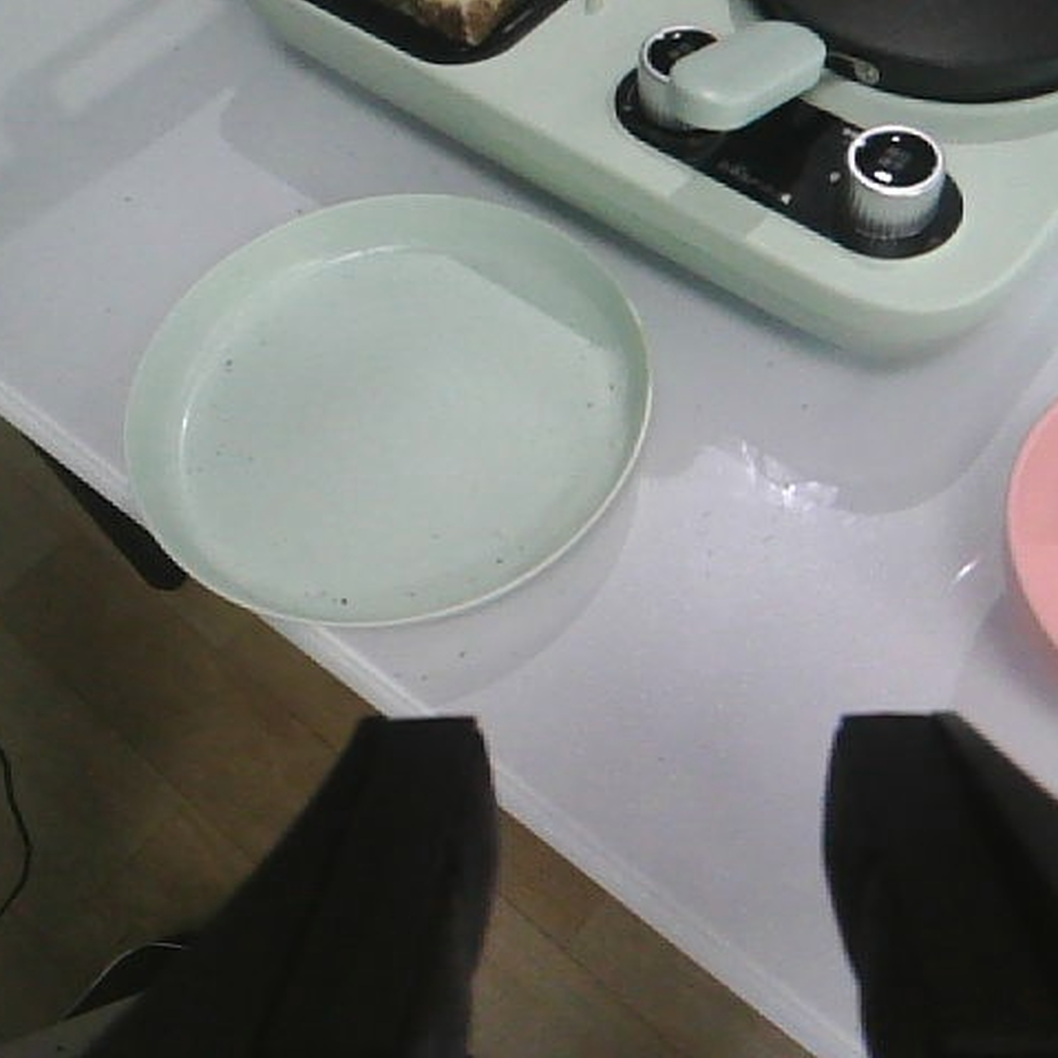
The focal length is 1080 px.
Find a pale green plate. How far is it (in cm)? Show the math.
Position in the image: (387, 411)
Edge pixels: (129, 410), (648, 410)
Apparent span = 648 - 129 = 519 px
True span ≈ 18.4 cm
Depth = focal length × true span / apparent span = 1080 × 18.4 / 519 = 38.3 cm
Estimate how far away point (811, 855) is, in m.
0.326
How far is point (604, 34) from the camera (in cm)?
42.1
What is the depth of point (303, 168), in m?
0.474
